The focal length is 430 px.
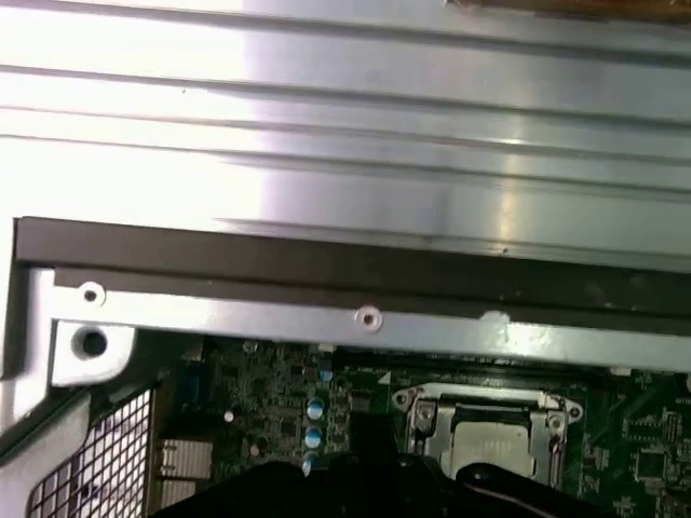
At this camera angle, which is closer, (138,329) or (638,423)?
(138,329)

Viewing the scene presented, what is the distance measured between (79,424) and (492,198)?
0.225 meters

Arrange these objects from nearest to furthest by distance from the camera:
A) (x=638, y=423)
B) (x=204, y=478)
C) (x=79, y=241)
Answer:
(x=79, y=241)
(x=204, y=478)
(x=638, y=423)

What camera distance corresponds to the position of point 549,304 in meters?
0.078

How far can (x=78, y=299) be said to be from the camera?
0.077 meters

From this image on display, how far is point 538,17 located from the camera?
24.5 cm

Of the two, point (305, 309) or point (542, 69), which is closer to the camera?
point (305, 309)

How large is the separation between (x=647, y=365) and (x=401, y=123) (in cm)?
19.6

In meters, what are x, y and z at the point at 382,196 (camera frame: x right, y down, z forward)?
(0.022, -0.039, 0.248)

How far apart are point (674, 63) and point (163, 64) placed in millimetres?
295

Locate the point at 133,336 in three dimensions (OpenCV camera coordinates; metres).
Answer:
(-0.039, 0.013, 0.079)

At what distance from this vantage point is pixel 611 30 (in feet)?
0.813

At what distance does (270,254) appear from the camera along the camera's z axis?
76 millimetres

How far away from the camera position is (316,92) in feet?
0.786

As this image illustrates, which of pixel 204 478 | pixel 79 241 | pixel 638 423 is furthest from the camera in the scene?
pixel 638 423

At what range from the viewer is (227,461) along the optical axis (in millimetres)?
228

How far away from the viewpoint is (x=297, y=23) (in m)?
0.238

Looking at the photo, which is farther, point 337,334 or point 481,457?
point 481,457

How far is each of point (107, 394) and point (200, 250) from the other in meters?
0.052

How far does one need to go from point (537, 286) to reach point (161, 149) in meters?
0.223

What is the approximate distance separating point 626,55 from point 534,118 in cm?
6.6

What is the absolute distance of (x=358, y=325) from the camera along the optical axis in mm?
78

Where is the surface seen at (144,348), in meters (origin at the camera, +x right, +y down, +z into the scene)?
(-0.039, 0.016, 0.083)
